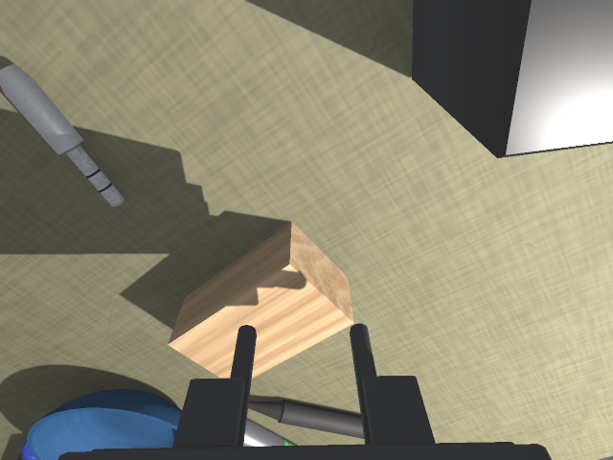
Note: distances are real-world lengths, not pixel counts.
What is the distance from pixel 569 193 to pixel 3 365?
0.347 meters

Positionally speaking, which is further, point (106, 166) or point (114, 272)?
point (114, 272)

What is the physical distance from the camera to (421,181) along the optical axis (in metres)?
0.171

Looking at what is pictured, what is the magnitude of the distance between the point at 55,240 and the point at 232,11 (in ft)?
0.464

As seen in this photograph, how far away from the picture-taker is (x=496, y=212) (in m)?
0.181

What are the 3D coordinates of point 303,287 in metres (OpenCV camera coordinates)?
(-0.001, 0.025, 0.163)

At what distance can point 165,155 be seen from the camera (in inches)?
6.43

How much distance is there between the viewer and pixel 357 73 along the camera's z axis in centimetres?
14.5

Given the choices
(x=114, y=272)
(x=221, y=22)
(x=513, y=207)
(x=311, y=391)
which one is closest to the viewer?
(x=221, y=22)

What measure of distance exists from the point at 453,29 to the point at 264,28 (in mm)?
70

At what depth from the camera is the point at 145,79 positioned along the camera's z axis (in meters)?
0.145

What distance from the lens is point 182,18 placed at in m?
0.134

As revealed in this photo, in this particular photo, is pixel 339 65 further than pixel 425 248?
No

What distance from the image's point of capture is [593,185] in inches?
6.81

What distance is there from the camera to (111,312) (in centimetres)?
21.8

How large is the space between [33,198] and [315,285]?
13.8 cm

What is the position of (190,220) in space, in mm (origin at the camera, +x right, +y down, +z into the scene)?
(-57, -4, 182)

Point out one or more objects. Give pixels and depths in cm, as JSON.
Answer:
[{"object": "marker", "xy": [310, 417], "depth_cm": 26.0}, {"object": "bowl", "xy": [105, 424], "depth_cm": 27.7}, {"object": "block", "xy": [268, 300], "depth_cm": 16.7}, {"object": "plug", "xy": [54, 126], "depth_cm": 14.5}]
